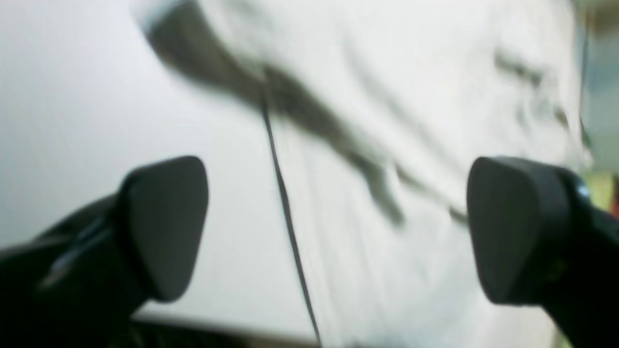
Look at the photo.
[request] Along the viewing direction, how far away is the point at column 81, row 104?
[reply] 177 mm
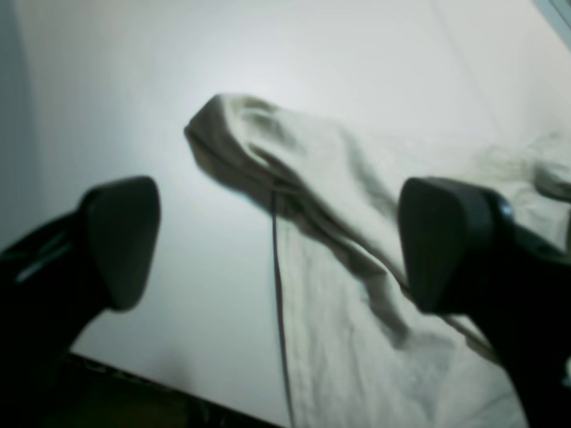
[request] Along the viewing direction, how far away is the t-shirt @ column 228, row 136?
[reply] 229 mm
